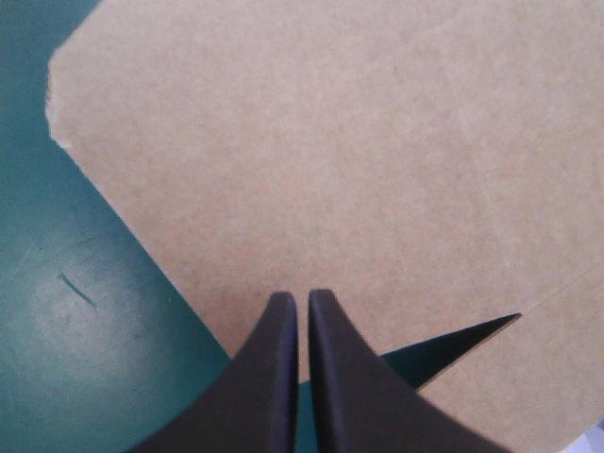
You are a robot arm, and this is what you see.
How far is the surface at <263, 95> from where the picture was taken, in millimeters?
Around 163 millimeters.
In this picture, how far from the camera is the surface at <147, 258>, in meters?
Around 0.200 meters.
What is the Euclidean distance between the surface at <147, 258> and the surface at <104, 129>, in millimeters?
Around 65 millimeters.
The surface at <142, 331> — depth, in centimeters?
Around 20.3 centimeters.
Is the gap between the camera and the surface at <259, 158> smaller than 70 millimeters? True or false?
False.
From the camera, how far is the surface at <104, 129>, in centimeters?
Around 15.6 centimeters.
